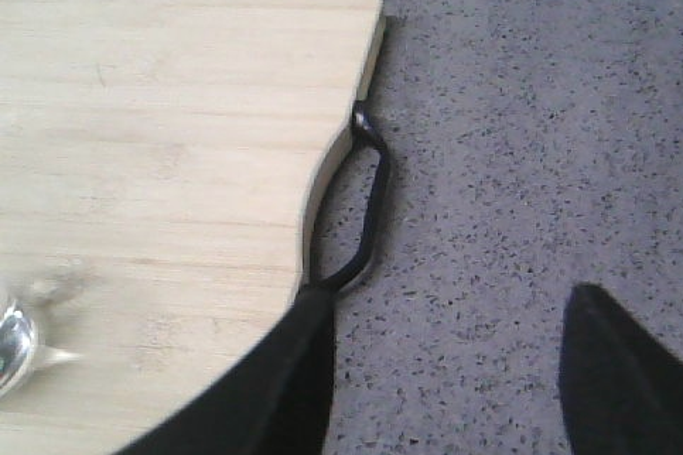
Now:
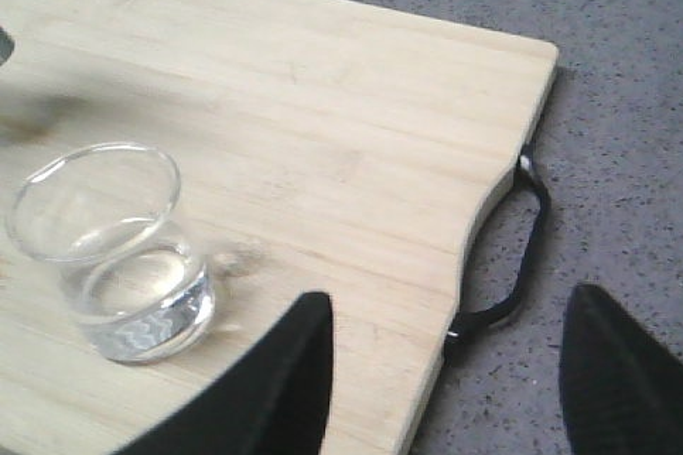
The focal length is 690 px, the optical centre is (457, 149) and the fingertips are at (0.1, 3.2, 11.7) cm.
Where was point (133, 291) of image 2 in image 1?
out of view
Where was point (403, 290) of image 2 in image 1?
[241, 275]
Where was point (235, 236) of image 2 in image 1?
[52, 261]
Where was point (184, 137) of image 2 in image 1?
out of view
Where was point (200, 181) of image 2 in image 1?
[6, 211]
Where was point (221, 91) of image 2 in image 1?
[23, 110]
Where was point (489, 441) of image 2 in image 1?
[353, 402]
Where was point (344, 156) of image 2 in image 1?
[165, 151]
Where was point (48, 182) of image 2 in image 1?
out of view
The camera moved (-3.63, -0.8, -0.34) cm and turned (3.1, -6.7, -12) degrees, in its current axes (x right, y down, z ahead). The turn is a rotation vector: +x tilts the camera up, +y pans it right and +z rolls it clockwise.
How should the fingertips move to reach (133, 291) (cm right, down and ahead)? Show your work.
Match in image 1: out of view, so can't triangulate
Depth ≈ 24.4 cm
Right of the camera ≈ -11.3 cm
Down from the camera ≈ 5.0 cm
From the fingertips = (right, down, depth) − fingertips = (-11.3, 5.0, 24.4) − (0.1, 3.2, 11.7) = (-11.4, 1.8, 12.7) cm
Between the fingers? no
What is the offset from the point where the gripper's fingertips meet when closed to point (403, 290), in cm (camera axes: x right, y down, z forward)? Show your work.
Match in image 1: (241, 275)
Lens distortion: small
Corrected for the turn = (241, 275) rotated by (-3.1, 6.7, 12) degrees = (300, 271)
Parallax in x = 300 − 403 = -103 px
Pixels from centre = 300 − 457 = -157 px
Depth = (focal length × move right − pixels from centre × move ahead) / parallax = (690 × (-3.63) − (-157) × (-0.34)) / (-103) = (-2504.7 − 53.38) / (-103) = -2558.08 / (-103) = 24.8 cm
Right of the camera = (x − centre x) × depth / focal length = (403 − 457) × 24.8 / 690 = -1.9 cm
Down from the camera = (y − centre y) × depth / focal length = (290 − 149) × 24.8 / 690 = 5.1 cm
From the fingertips = (right, down, depth) − fingertips = (-1.9, 5.1, 24.8) − (0.1, 3.2, 11.7) = (-2.0, 1.9, 13.1) cm
Between the fingers? no
